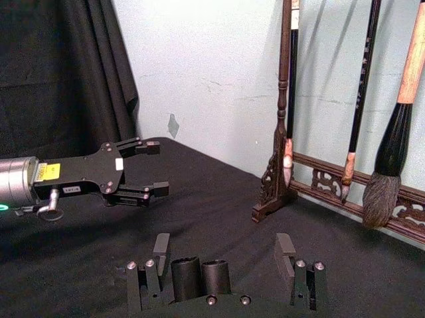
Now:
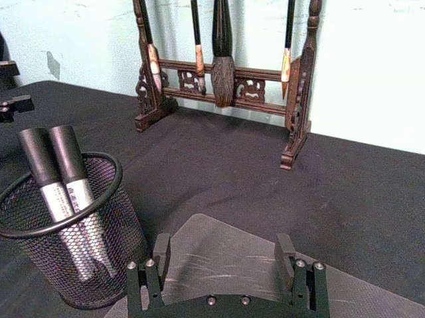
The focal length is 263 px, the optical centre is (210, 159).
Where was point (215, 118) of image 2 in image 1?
[344, 222]
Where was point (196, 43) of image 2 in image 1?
[351, 150]
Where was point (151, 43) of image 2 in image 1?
[291, 138]
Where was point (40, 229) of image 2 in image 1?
out of view
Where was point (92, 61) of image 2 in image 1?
[211, 130]
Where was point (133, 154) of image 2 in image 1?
[250, 254]
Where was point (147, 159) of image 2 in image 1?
[267, 267]
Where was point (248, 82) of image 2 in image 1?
[413, 206]
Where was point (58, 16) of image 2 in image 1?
[190, 88]
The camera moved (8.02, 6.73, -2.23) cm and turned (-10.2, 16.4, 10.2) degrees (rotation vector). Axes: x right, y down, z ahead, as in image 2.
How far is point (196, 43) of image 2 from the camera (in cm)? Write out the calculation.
Match in image 1: (351, 150)
Lens distortion: small
Without the rotation = (351, 150) rotated by (10.2, -16.4, -10.2) degrees = (260, 89)
Shift in x = 260 − 196 = 64 px
Pixels from centre = 260 − 210 = 50 px
Depth = (focal length × move right − pixels from centre × move ahead) / shift = (263 × 8.02 − 50 × (-2.23)) / 64 = (2109.26 − (-111.5)) / 64 = 2220.76 / 64 = 34.7 cm
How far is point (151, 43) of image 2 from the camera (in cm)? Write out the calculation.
Match in image 1: (291, 138)
Lens distortion: small
Without the rotation = (291, 138) rotated by (10.2, -16.4, -10.2) degrees = (206, 84)
Shift in x = 206 − 151 = 55 px
Pixels from centre = 206 − 210 = -4 px
Depth = (focal length × move right − pixels from centre × move ahead) / shift = (263 × 8.02 − (-4) × (-2.23)) / 55 = (2109.26 − 8.92) / 55 = 2100.34 / 55 = 38.2 cm
